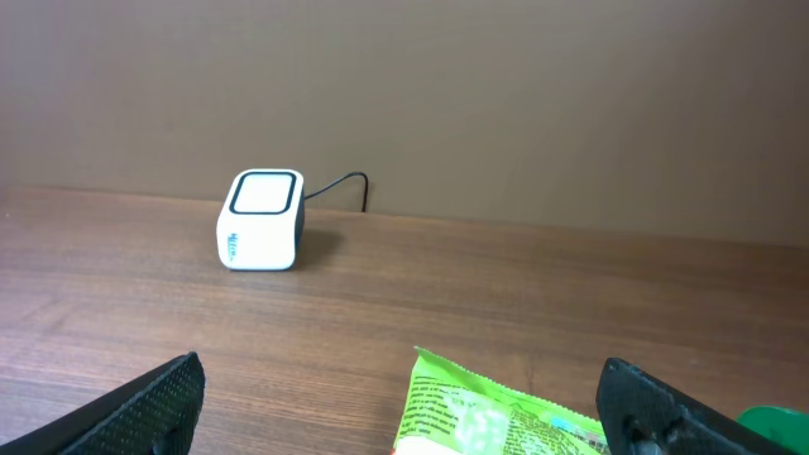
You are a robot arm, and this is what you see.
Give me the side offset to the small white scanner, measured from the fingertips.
Left 6.4 in.
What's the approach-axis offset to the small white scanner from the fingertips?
13.8 in.
